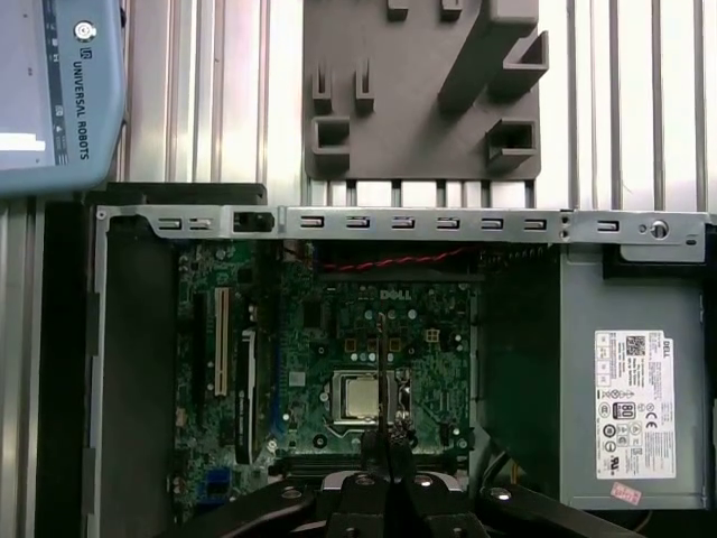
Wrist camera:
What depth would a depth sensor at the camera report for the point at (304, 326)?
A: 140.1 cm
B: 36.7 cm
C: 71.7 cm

B

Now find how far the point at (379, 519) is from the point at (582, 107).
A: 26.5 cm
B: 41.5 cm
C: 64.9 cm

B

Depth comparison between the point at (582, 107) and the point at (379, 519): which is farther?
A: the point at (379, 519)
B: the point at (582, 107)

B

